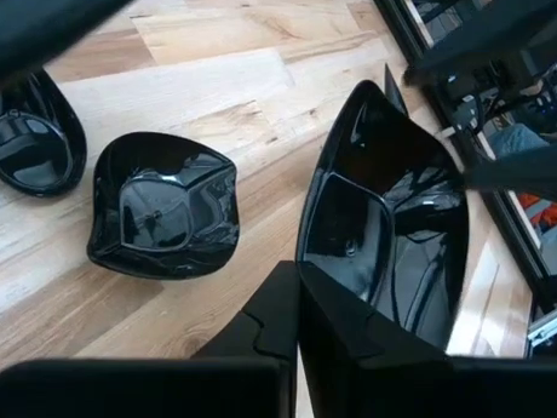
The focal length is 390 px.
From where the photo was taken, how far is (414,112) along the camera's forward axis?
22.73 inches

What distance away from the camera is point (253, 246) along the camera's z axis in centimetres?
28.4

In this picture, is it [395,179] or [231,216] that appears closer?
[395,179]

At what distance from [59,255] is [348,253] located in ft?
0.476

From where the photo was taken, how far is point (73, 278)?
0.641ft

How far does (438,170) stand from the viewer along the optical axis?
0.552ft

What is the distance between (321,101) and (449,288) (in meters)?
0.284

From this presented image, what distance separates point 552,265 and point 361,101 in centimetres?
68.3

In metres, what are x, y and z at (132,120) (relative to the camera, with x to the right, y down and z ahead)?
(-0.095, -0.057, 0.250)

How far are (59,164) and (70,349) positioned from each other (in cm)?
9.6

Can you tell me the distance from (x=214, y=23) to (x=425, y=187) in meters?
0.257

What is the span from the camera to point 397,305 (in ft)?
0.527

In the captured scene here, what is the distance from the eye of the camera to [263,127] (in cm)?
33.5

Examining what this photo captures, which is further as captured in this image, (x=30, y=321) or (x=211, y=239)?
(x=211, y=239)

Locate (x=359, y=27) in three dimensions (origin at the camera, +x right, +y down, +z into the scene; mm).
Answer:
(111, -251, 547)

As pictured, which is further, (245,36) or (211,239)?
(245,36)

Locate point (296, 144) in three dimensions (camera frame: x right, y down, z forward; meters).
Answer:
(0.015, -0.058, 0.358)

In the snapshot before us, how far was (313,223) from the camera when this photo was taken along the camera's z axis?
140mm

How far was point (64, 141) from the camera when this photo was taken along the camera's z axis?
0.682 ft

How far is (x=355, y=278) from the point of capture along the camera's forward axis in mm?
150

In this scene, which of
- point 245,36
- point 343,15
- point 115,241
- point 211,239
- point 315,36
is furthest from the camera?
point 343,15

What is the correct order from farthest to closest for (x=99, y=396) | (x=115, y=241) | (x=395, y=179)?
(x=115, y=241) → (x=395, y=179) → (x=99, y=396)

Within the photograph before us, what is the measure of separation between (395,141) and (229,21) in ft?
0.846
